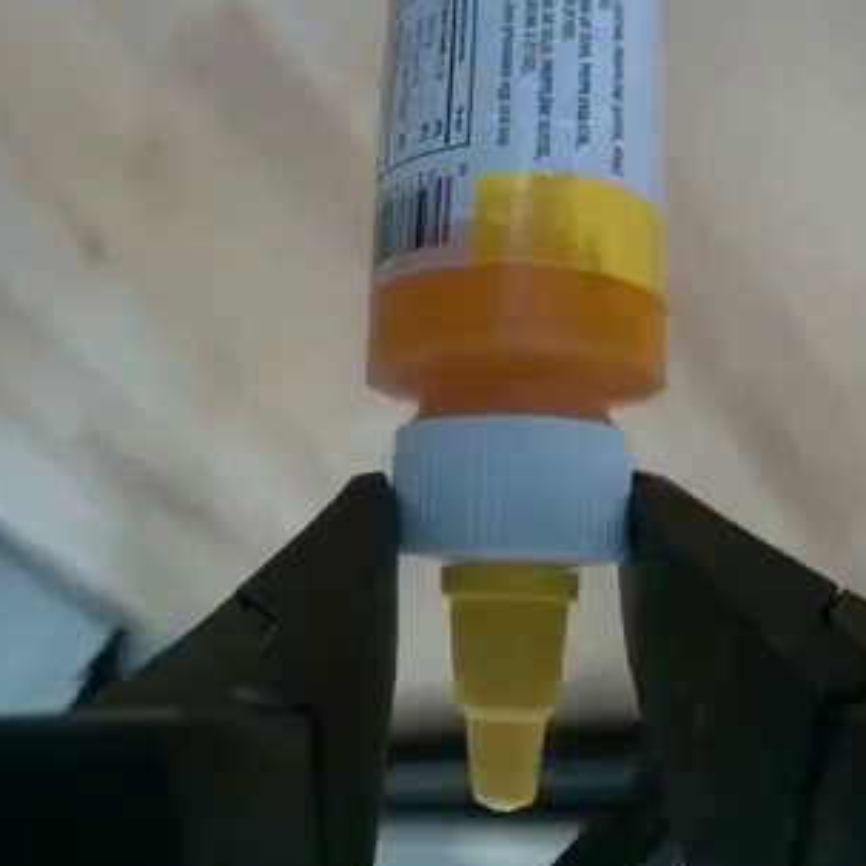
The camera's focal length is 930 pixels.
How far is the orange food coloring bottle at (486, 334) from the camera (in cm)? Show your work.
Real size: about 3.2 cm
Opposite edges: (371, 334), (665, 334)
Size in the image = 665 - 371 = 294 px
Distance = focal length * real size / size in the image = 930 * 3.2 / 294 = 10.1 cm
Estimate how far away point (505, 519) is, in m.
0.093
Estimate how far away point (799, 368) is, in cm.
22.1
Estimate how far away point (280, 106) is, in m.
0.207
